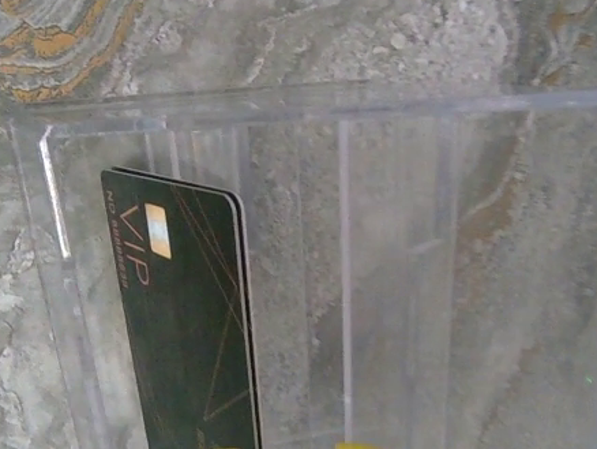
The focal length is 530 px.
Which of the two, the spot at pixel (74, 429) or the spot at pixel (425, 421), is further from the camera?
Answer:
spot at pixel (425, 421)
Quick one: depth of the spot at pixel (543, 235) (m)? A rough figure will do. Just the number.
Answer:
0.16
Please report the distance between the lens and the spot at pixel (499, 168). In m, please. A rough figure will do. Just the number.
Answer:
0.16
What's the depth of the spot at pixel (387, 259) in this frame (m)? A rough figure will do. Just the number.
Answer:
0.16
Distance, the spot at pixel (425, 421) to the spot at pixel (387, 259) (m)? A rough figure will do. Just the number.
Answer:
0.06
